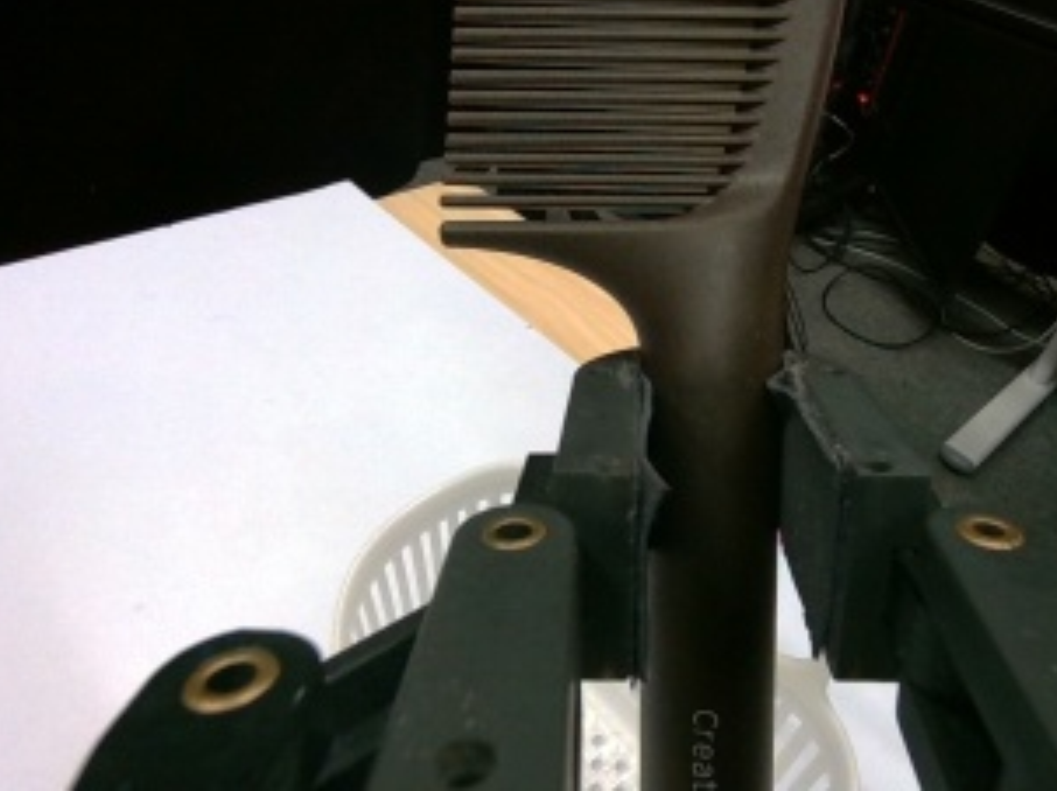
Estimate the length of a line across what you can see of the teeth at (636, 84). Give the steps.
Real span ≈ 3.3 cm
Endpoints: (453, 84), (764, 84)
Span in pixels = 764 - 453 = 311 px
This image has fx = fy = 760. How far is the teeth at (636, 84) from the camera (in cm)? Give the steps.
Distance = focal length × real span / span in pixels = 760 × 3.3 / 311 = 8.1 cm
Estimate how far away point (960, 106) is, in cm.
156.5
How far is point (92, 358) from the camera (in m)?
0.37
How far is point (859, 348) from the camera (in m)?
1.64
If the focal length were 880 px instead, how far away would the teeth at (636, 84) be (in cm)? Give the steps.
Distance = focal length × real span / span in pixels = 880 × 3.3 / 311 = 9.3 cm
